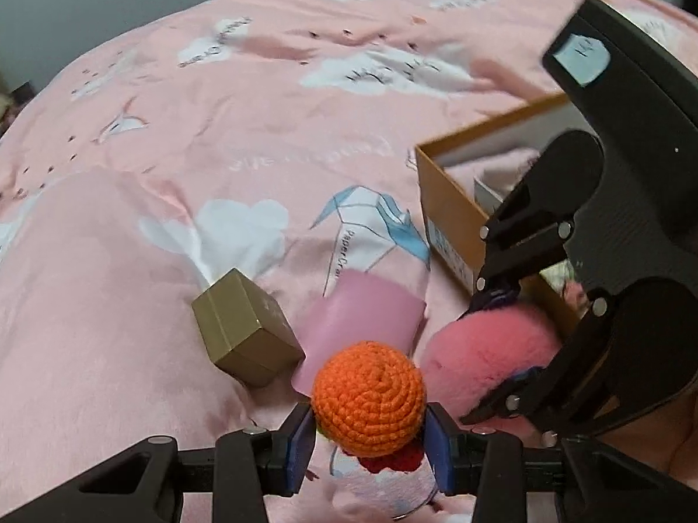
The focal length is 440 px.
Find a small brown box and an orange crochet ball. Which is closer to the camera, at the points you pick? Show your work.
Small brown box: at (247, 334), depth ~ 27.0 cm
Orange crochet ball: at (367, 392), depth ~ 14.3 cm
Compare the depths: 14.3 < 27.0
Closer: orange crochet ball
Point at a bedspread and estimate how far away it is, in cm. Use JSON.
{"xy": [192, 150], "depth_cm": 46.7}
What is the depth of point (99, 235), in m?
0.285
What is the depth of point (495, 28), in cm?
50.2
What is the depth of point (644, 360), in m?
0.134
